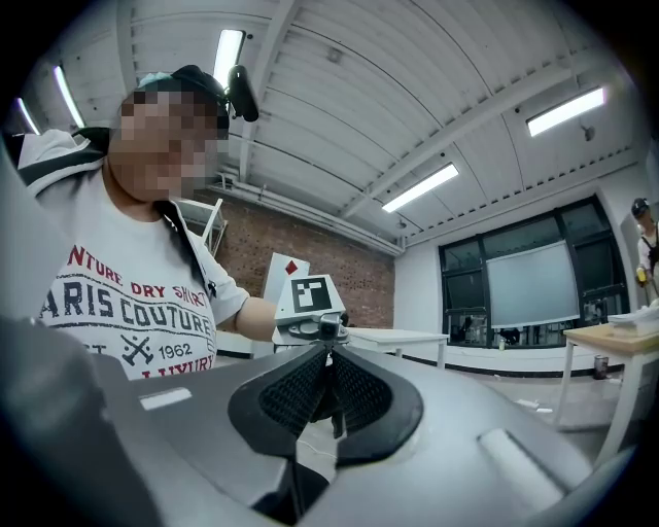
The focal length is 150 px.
the spot at pixel x=441, y=166 depth estimate:
169 centimeters
camera-nearest of the spot at pixel x=381, y=256 and the spot at pixel x=352, y=135:
The spot at pixel x=352, y=135
the spot at pixel x=453, y=259 observed depth:
293 centimeters
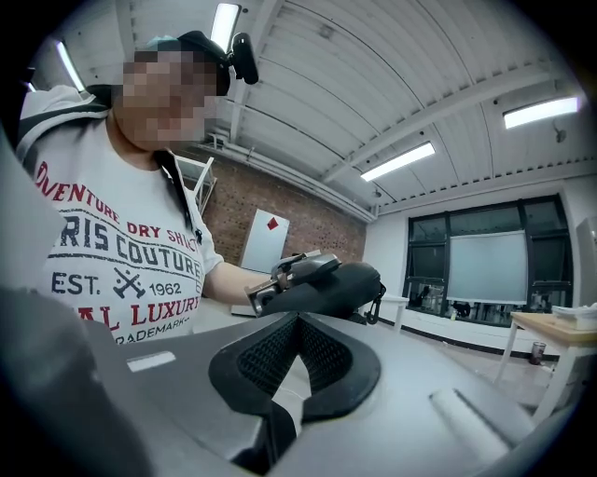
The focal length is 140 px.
the spot at pixel x=214, y=287 depth estimate:
30 centimeters
camera-nearest of the spot at pixel x=398, y=165 and the spot at pixel x=270, y=203:
The spot at pixel x=398, y=165
the spot at pixel x=417, y=224 observed depth:
272 centimeters
